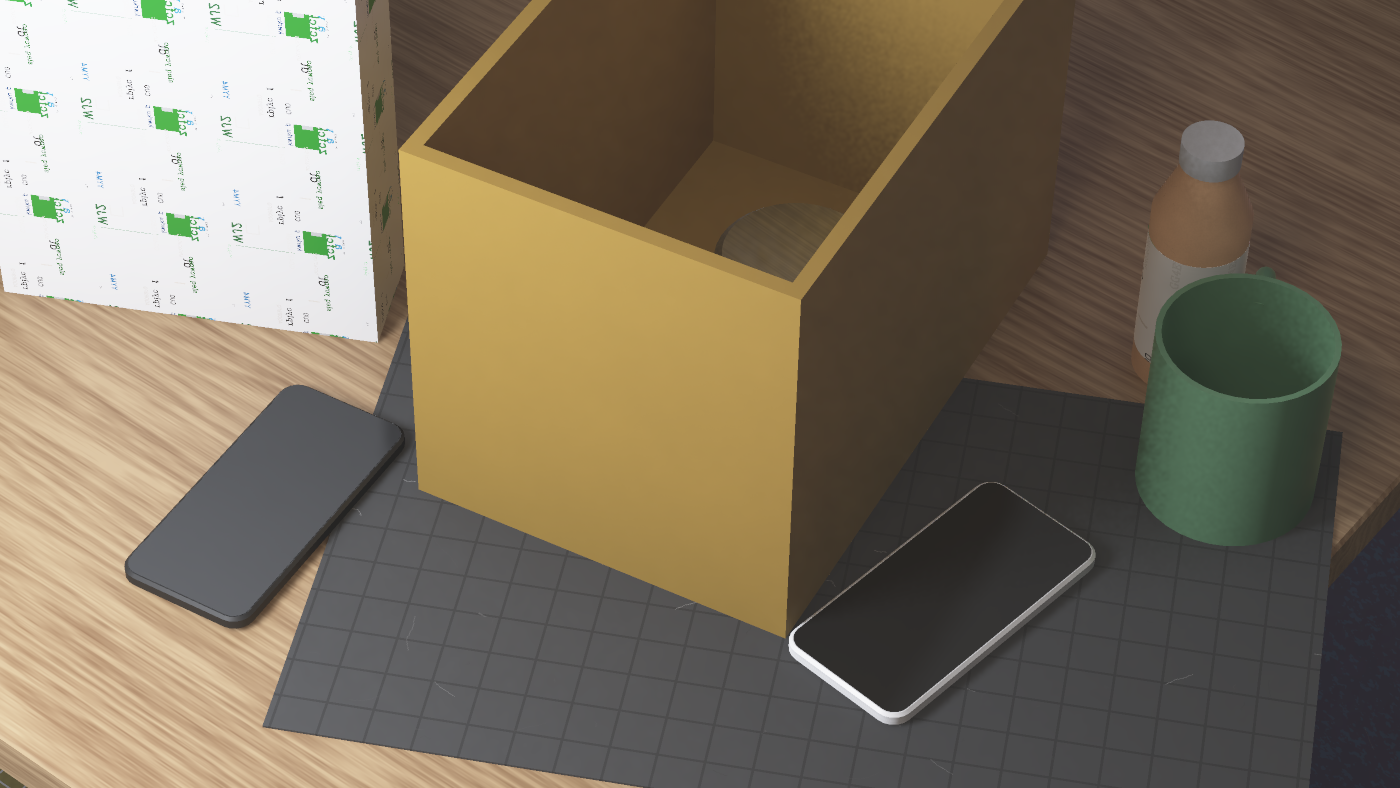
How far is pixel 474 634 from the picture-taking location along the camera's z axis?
1732 mm

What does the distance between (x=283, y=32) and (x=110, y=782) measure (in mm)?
357

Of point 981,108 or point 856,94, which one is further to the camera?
point 856,94

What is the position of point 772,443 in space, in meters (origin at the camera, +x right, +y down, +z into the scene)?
(0.032, 0.022, 1.647)

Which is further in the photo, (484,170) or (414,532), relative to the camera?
(414,532)

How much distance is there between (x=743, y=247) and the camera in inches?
73.45

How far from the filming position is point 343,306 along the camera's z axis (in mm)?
1855

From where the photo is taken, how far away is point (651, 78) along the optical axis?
6.114 feet

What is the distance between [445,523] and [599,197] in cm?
19.1

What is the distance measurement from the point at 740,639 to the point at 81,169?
0.404 m

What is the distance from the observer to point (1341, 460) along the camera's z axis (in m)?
1.821

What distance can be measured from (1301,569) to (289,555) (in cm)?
48.3

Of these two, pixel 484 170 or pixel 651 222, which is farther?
pixel 651 222

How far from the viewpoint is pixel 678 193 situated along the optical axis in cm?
194.5

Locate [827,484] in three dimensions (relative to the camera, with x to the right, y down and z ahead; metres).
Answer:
(0.059, 0.042, 1.708)

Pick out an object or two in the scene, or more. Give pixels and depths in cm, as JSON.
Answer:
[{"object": "mug", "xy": [1230, 442], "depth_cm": 172.9}]

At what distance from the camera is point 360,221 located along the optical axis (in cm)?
181.1

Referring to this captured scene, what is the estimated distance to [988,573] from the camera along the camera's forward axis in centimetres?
175.3
